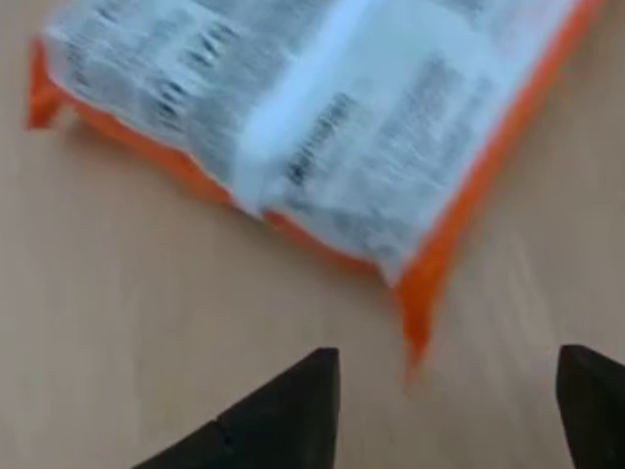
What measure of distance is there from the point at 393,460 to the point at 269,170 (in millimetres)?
65

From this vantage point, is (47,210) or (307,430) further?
(47,210)

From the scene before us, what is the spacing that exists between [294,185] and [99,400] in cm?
6.9

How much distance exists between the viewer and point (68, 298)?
0.144 metres

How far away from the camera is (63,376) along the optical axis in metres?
0.138

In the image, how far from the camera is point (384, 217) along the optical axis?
102mm

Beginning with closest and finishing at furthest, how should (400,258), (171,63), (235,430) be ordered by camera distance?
1. (235,430)
2. (400,258)
3. (171,63)

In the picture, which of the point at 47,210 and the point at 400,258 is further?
the point at 47,210

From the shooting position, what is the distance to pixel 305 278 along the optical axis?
135mm

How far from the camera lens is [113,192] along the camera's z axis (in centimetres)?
15.1

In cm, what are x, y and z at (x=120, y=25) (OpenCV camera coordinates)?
(-3.9, -4.3, 12.9)

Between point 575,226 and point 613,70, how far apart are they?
0.142 feet

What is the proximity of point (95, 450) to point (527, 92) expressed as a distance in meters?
0.117

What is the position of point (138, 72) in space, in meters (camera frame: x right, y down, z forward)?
(-0.034, -0.032, 0.124)

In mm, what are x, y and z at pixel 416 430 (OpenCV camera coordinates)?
(22, 42, 119)

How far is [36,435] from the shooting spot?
0.134m

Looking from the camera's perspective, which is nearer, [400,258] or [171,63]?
[400,258]

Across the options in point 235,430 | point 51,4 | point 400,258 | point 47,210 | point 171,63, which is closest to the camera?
point 235,430

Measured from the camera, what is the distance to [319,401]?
8.5 centimetres

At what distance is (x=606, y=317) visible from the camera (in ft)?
0.391

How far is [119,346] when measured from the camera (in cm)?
13.8

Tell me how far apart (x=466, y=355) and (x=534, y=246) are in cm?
3.0

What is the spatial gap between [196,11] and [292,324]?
0.227 ft
